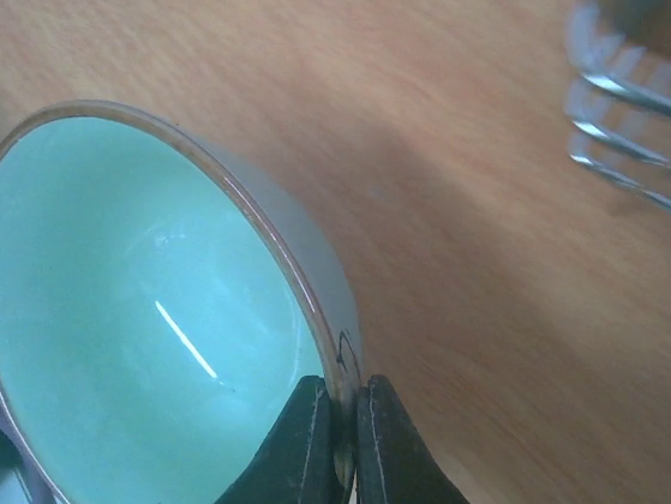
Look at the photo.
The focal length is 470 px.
Q1. Estimate the camera's range to the surface at column 378, row 244.
(a) 17.3 cm
(b) 48.1 cm
(c) 34.2 cm
(d) 24.3 cm
A1. a

Q2. What's the distance to the surface at column 276, row 323 from the camera position?
(a) 5.6 cm
(b) 14.6 cm
(c) 9.0 cm
(d) 23.6 cm
A2. b

Q3. Pick the farther one: the surface at column 539, row 66 or the surface at column 143, row 174.
(a) the surface at column 539, row 66
(b) the surface at column 143, row 174
A3. a

